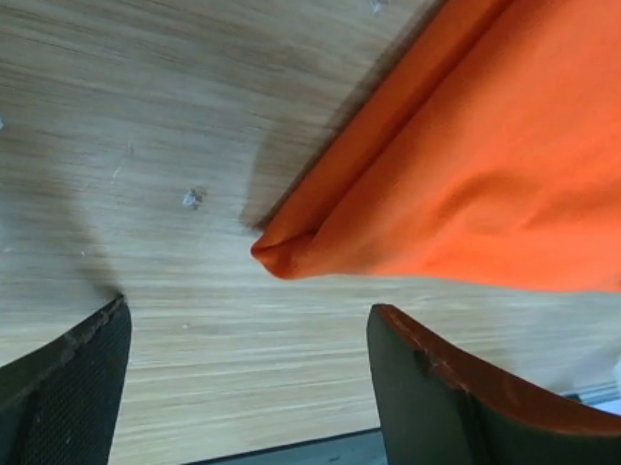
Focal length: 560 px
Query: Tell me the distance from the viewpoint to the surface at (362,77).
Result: roughly 0.110 meters
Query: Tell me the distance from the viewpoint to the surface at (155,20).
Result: roughly 0.084 meters
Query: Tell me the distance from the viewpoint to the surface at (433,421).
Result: roughly 0.097 meters
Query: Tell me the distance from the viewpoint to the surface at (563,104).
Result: roughly 0.128 meters
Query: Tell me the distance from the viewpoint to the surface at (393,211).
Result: roughly 0.127 meters
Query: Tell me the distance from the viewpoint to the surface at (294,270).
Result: roughly 0.143 meters
